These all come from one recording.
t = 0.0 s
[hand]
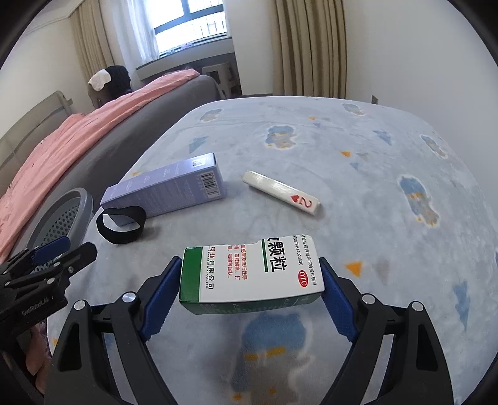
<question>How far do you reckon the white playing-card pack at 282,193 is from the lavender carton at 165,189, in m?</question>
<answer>0.121 m</answer>
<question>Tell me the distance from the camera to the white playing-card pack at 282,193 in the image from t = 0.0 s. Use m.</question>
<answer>0.186 m</answer>
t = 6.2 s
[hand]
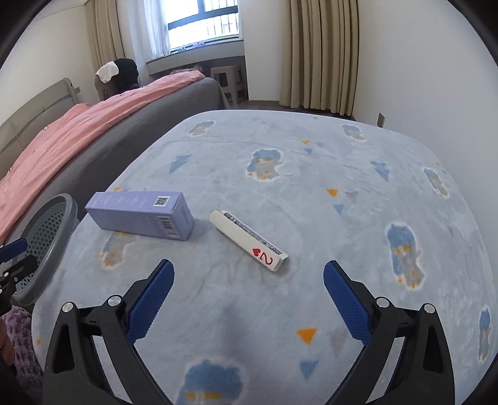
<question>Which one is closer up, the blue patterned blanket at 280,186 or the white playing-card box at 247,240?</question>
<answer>the white playing-card box</answer>
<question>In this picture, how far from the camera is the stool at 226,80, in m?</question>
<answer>1.747 m</answer>
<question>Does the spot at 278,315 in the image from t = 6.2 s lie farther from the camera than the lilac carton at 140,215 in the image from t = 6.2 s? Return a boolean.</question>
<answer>false</answer>
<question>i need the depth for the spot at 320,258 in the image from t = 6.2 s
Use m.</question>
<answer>0.171 m</answer>
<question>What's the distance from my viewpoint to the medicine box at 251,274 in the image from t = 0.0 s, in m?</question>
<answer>0.099 m</answer>
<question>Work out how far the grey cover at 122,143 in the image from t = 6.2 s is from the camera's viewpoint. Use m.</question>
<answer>0.490 m</answer>
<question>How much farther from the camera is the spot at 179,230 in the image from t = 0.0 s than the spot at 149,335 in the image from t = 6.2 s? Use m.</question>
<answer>0.066 m</answer>
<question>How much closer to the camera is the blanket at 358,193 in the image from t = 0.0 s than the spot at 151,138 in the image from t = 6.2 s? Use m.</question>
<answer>0.415 m</answer>
